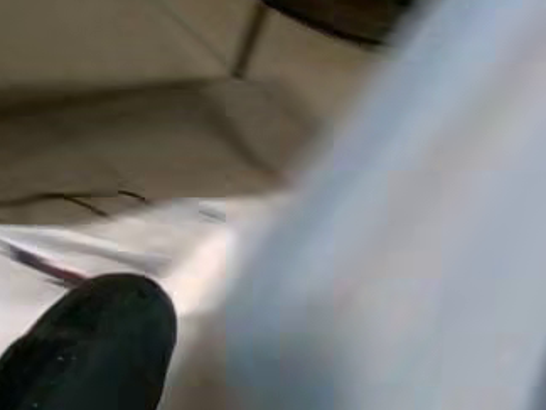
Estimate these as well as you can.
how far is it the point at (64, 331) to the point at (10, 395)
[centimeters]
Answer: 1.1 centimeters
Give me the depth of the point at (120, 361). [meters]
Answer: 0.082 meters
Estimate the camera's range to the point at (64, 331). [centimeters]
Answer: 8.0 centimeters
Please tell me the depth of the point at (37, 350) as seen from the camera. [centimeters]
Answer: 7.6 centimeters
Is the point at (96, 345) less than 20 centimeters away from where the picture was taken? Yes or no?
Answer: yes
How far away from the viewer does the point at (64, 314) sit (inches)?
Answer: 3.3 inches
